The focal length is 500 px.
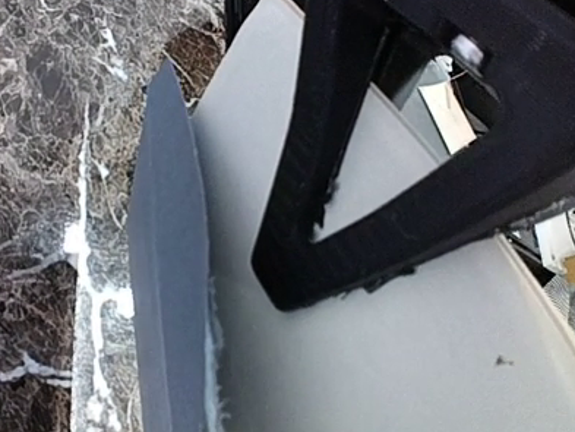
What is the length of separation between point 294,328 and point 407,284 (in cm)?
3.0

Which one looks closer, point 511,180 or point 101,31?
point 511,180

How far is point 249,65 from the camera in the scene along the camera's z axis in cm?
13.0

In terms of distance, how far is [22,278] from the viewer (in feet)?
0.754

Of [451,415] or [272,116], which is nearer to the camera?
[451,415]

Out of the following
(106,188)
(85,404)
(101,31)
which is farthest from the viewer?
(101,31)

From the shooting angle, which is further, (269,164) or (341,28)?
(269,164)

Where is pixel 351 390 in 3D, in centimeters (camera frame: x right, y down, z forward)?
(1.4, 3.5, 9.7)

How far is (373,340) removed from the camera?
0.310 ft

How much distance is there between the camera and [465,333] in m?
0.081

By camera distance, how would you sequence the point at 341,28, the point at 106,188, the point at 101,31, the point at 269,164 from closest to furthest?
the point at 341,28 → the point at 269,164 → the point at 106,188 → the point at 101,31

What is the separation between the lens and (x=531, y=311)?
73mm

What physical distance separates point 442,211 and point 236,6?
1.388 feet

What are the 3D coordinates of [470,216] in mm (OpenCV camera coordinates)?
(26, 0, 68)

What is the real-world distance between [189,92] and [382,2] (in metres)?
0.295

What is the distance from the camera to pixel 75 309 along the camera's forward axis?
24.8 cm

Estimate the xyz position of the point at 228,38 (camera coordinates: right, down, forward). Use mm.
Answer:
(-49, -156, 422)

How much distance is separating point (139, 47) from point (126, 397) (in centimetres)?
24.1

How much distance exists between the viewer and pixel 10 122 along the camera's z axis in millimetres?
248

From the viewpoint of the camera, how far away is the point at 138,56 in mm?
337

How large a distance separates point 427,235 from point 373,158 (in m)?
0.026

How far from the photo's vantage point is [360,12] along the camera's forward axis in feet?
0.279
